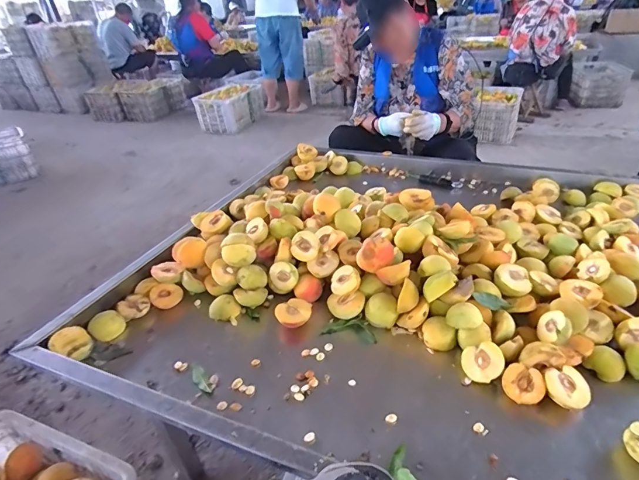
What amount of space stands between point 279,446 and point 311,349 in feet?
0.673

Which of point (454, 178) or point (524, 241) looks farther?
point (454, 178)

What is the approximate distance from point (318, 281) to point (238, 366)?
0.746ft

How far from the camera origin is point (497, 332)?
63.1 cm

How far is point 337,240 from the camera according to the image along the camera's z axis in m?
0.806

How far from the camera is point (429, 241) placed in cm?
76.4

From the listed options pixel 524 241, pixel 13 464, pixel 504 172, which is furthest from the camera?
pixel 504 172

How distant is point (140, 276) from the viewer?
833mm

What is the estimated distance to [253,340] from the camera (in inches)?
28.35

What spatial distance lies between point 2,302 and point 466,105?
6.243ft

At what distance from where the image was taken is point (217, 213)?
0.923 m

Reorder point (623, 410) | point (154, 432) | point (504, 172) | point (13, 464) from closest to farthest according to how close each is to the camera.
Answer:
point (623, 410), point (13, 464), point (154, 432), point (504, 172)

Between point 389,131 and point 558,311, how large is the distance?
0.979 m

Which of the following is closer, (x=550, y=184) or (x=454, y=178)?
(x=550, y=184)

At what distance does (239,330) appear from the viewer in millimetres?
751

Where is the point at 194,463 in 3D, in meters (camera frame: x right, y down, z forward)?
(-0.285, 0.515, 0.913)

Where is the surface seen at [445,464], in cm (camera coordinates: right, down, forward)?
(16.5, 29.3, 49.8)

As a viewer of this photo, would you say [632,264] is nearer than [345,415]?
No

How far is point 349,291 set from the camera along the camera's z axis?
2.411ft

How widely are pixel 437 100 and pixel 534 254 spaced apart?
0.819 m

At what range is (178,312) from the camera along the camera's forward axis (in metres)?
0.802

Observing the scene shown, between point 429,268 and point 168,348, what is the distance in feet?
1.637

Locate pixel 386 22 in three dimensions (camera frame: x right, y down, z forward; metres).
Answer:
(0.235, -0.756, 1.338)
